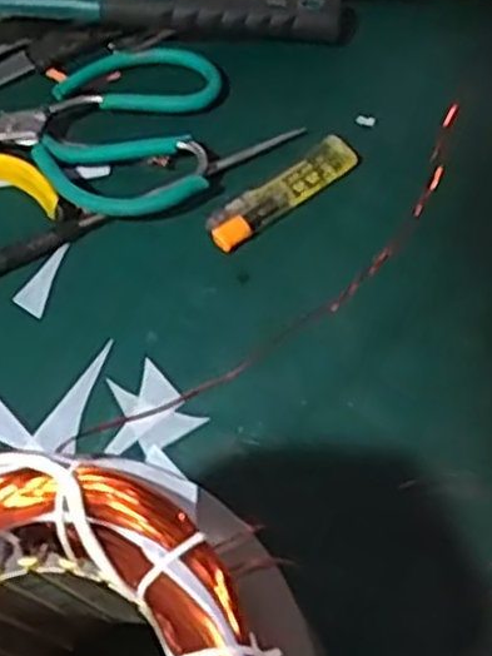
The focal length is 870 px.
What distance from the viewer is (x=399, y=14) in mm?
506

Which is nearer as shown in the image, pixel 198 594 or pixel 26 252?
pixel 198 594

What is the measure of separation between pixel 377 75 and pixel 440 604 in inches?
11.21

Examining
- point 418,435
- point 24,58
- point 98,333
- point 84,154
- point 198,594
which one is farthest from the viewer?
point 24,58

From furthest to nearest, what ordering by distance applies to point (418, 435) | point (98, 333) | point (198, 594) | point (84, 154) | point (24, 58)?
point (24, 58) → point (84, 154) → point (98, 333) → point (418, 435) → point (198, 594)

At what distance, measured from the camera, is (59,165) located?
1.592 feet

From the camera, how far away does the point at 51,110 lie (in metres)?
0.50

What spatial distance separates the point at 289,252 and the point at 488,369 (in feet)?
0.38

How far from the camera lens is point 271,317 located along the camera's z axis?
429 mm

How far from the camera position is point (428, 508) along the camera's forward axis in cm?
37.0

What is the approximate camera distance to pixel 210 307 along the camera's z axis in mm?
438

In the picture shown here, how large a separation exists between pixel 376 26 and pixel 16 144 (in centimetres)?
22.1

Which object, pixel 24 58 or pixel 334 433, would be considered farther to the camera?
pixel 24 58

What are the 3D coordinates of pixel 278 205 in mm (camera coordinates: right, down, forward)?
(17, -64, 453)

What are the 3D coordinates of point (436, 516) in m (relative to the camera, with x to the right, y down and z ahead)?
(0.080, 0.079, 0.368)

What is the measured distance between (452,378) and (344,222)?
104 mm

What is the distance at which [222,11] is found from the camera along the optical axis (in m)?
0.49

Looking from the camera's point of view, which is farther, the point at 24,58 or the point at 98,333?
the point at 24,58

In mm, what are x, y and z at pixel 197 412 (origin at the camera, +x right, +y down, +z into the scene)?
(-23, 40, 411)

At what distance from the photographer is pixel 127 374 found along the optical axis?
1.401 ft

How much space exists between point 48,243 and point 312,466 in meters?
0.19

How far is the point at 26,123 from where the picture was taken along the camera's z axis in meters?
0.49

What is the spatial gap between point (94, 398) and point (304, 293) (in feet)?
0.38
